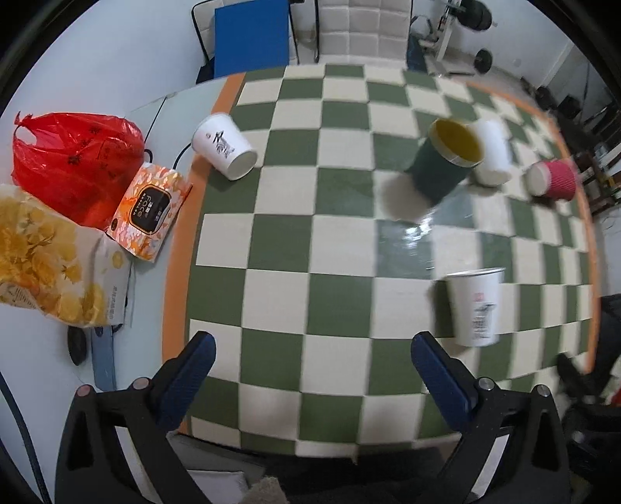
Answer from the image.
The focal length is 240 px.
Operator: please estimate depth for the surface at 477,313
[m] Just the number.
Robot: 0.222
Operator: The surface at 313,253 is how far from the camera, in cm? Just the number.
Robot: 29.9
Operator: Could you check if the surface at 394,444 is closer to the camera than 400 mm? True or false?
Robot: true
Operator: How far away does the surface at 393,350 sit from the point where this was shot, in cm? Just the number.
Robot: 26.9
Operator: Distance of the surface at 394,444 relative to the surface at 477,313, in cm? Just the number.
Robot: 20.7
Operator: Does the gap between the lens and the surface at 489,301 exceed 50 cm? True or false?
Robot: false
